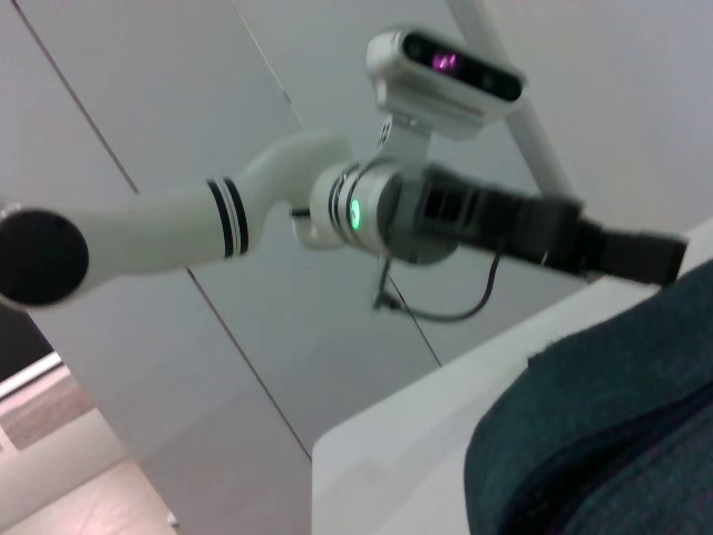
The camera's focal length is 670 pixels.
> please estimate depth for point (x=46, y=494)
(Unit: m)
Estimated at 3.774 m.
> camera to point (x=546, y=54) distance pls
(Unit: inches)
44.2 in, roughly.
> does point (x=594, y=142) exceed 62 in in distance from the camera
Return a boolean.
False
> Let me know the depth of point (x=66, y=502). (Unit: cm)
Looks like 346.3 cm.
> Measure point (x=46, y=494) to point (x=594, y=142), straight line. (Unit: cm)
Approximately 370.7 cm.
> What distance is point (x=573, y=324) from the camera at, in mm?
Approximately 736 mm.
